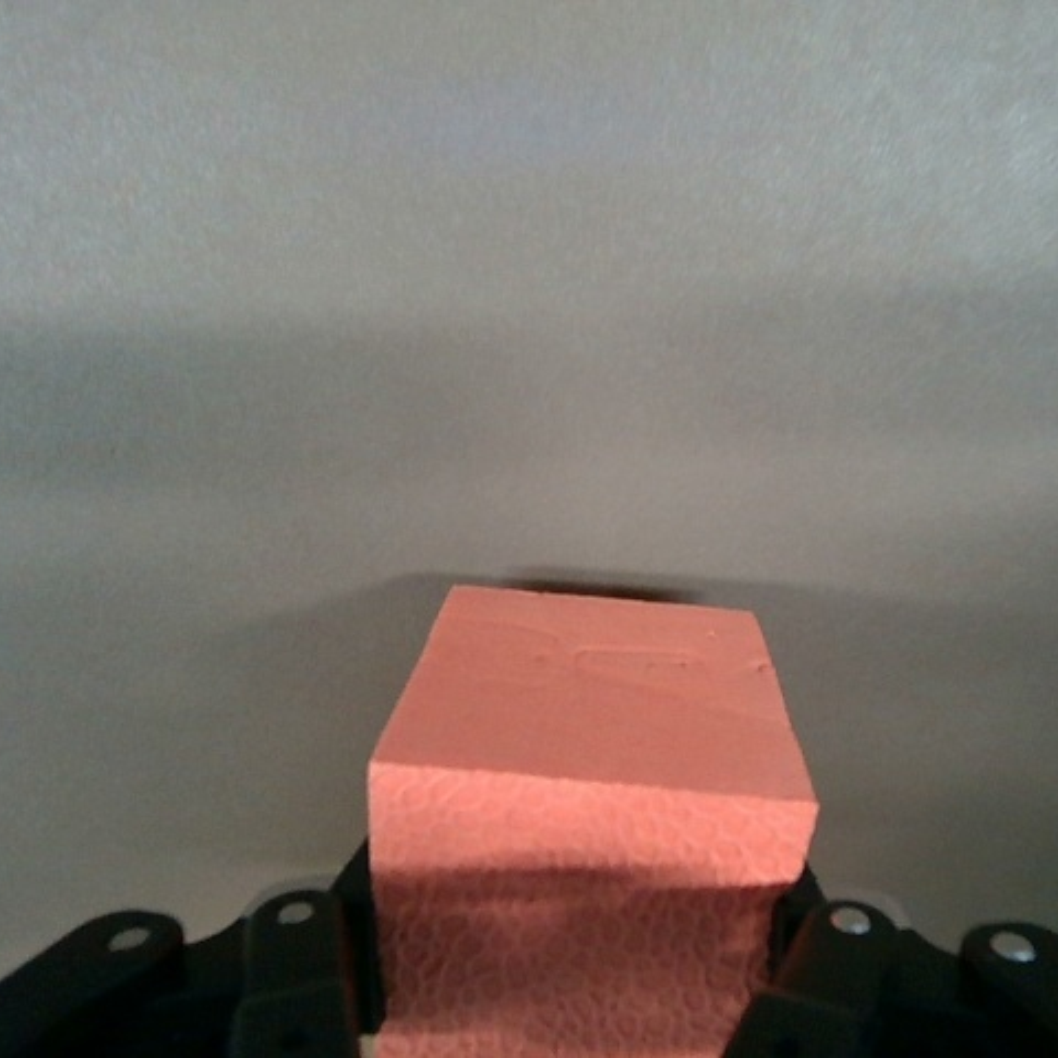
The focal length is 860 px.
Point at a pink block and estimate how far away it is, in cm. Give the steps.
Location: (594, 803)
Endpoints: (371, 822), (814, 822)
Size in the image = 814 - 371 = 443 px
Physical size ~ 5.9 cm
Depth = focal length * physical size / size in the image = 860 * 5.9 / 443 = 11.5 cm
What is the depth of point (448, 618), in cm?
14.9
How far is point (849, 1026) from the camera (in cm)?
8.7
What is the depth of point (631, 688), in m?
0.135
